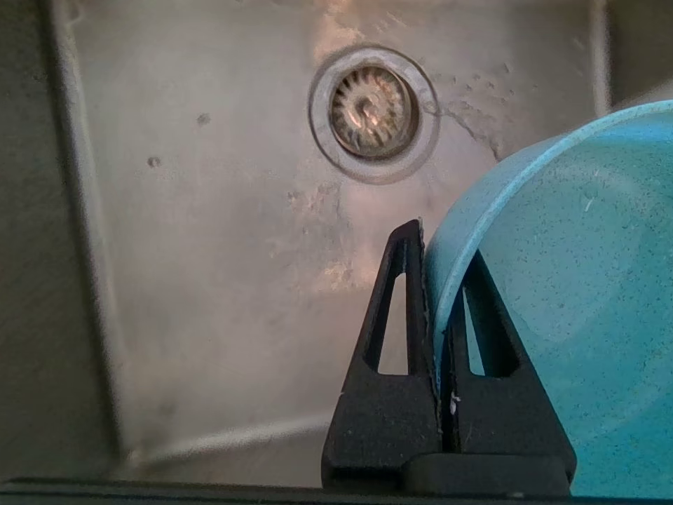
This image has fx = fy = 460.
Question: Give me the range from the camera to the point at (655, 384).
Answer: 14 cm

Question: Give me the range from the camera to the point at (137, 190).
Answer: 39 cm

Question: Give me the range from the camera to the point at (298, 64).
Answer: 41 cm

